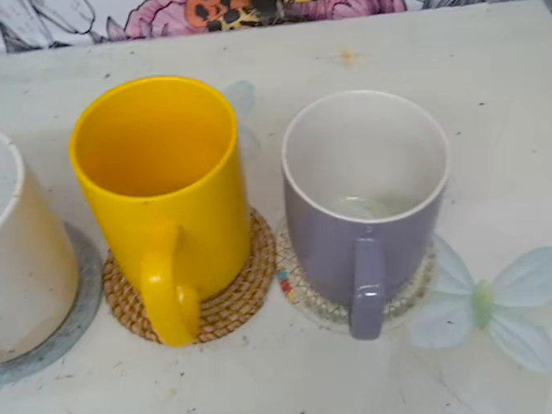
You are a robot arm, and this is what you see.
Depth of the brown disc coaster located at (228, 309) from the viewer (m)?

Roughly 0.325 m.

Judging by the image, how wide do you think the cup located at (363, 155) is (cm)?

Close to 7.5 cm.

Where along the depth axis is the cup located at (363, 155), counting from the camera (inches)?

It's roughly 13.0 in from the lens.

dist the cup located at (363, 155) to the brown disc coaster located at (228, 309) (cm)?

The distance is about 11.8 cm.

